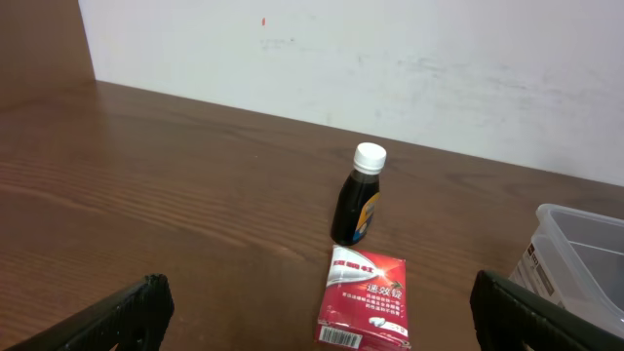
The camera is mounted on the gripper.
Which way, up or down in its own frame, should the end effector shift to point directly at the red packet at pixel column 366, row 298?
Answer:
down
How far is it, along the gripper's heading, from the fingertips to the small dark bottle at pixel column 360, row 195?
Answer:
approx. 0.208 metres
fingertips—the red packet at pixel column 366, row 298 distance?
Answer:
approx. 0.174 metres
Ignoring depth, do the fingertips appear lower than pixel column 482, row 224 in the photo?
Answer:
yes
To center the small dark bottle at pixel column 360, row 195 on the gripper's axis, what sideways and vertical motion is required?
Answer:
0.046 metres right / 0.086 metres down
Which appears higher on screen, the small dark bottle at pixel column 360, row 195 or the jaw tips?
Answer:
the small dark bottle at pixel column 360, row 195
